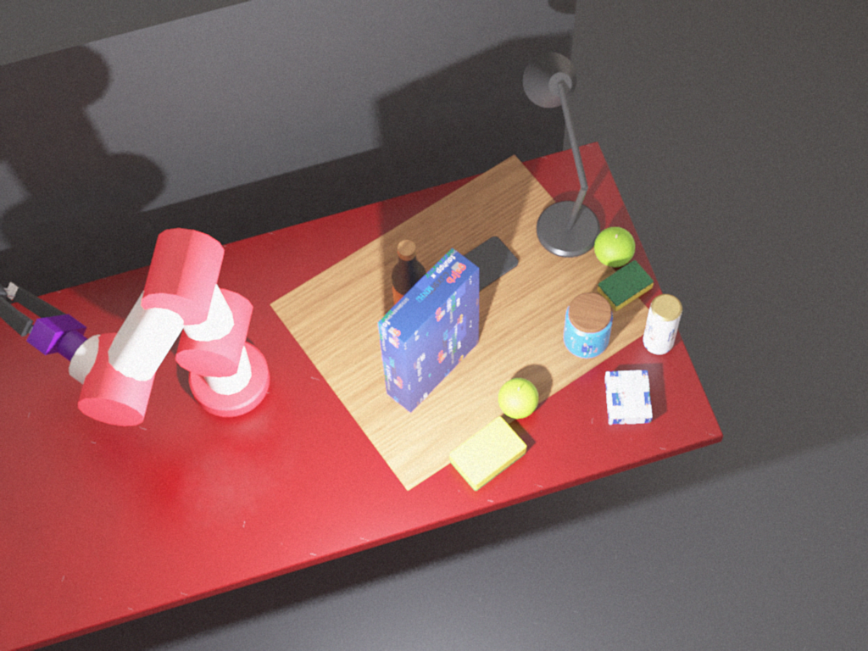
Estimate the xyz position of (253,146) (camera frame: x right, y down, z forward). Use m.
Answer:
(-0.343, -0.339, 2.971)

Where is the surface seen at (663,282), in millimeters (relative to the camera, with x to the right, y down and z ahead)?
(515, -96, 3527)

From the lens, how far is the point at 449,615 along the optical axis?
319.3cm

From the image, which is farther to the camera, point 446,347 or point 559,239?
point 559,239

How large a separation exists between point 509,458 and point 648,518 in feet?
2.373

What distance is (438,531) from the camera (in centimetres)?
327.5

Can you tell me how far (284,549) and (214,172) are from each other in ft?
2.590

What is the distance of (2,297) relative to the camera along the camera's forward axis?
2562 millimetres

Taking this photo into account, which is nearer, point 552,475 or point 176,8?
point 552,475

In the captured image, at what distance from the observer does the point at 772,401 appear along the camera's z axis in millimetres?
3390

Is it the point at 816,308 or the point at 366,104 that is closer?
the point at 366,104

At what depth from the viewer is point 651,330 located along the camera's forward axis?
270.5 cm

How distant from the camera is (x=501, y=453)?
2657 mm

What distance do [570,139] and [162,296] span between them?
29.48 inches

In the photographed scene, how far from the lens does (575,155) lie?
264.2 cm

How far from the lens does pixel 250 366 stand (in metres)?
2.740

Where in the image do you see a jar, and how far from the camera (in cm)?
[587,325], 267.8 cm

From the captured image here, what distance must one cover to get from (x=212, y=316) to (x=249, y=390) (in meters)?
0.270
